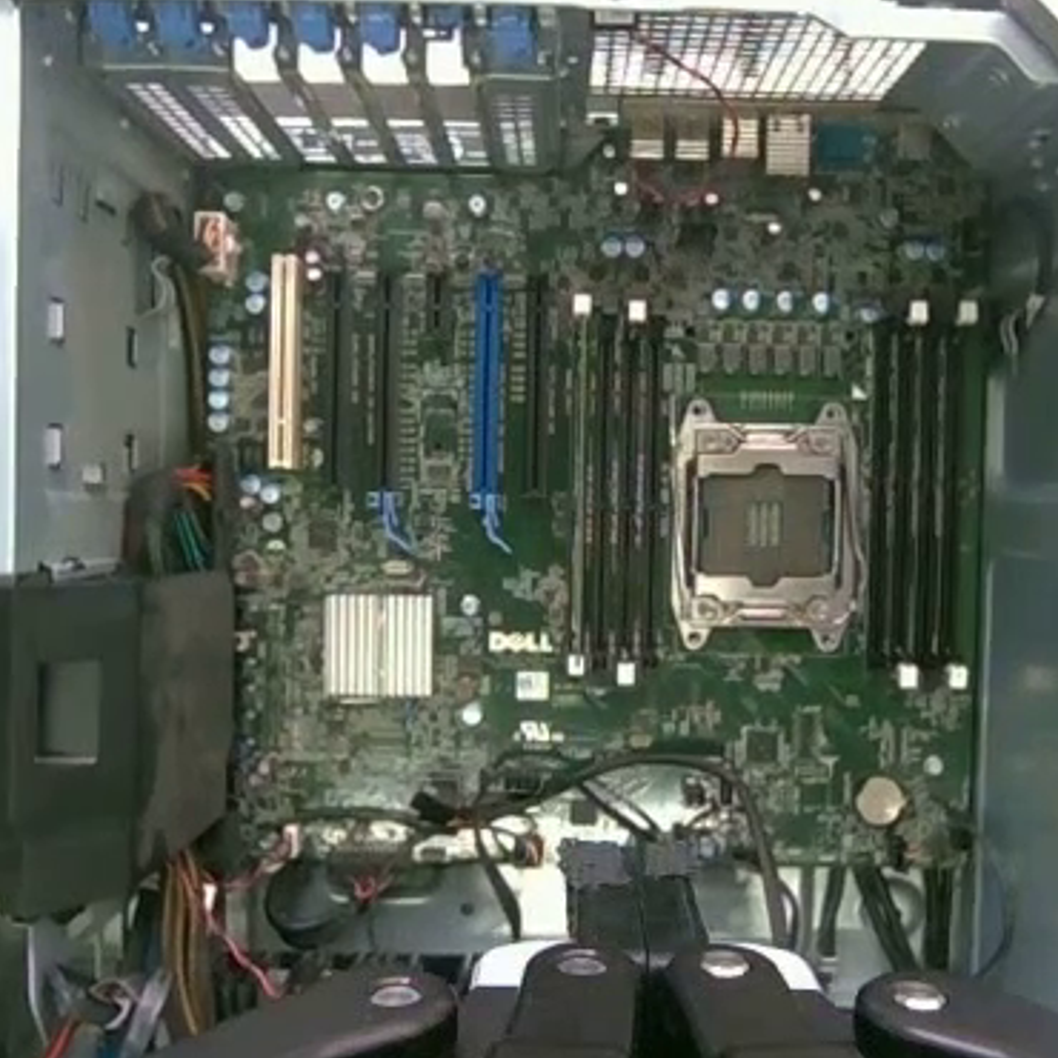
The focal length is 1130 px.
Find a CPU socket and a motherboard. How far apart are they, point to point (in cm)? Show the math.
CPU socket: pixel (764, 493), depth: about 47.1 cm
Motherboard: pixel (604, 444), depth: about 47.1 cm
Gap in the image plane: about 7.0 cm
Depth gap = 47.1 - 47.1 = 0.0 cm
Distance = sqrt(gap in the image plane^2 + depth gap^2) = sqrt(7.0^2 + 0.0^2) = 7.0 cm
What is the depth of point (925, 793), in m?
0.480
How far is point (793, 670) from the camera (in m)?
0.477
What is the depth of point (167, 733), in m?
0.377
